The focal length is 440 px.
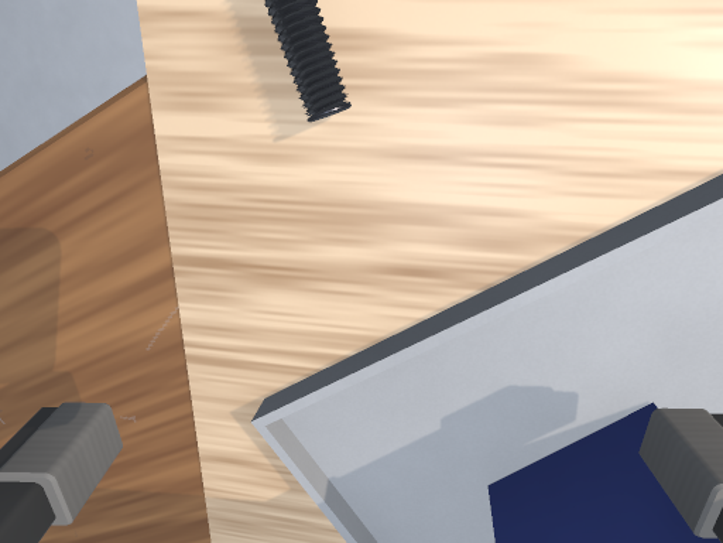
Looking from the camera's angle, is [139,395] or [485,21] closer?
[485,21]

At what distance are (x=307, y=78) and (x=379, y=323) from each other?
0.060 meters

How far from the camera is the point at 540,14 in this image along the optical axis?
85 mm

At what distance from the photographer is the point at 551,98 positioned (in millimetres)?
90

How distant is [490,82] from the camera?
0.091m

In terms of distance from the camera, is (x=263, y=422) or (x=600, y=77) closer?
(x=600, y=77)

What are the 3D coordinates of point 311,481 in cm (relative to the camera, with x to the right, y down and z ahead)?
(-1.4, 5.9, 12.4)

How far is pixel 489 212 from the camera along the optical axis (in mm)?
100

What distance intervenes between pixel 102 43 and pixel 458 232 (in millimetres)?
1066

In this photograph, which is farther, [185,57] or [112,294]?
[112,294]

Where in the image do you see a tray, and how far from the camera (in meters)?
(510, 378), 0.110 meters

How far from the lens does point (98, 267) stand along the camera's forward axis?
12.3 centimetres

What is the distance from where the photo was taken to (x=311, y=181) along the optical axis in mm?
104

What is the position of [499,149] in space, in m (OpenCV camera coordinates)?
(0.030, -0.026, 0.095)

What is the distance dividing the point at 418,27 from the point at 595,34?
0.034 metres

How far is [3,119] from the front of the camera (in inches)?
38.99

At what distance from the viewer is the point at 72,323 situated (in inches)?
5.19

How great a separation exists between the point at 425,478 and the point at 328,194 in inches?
3.30
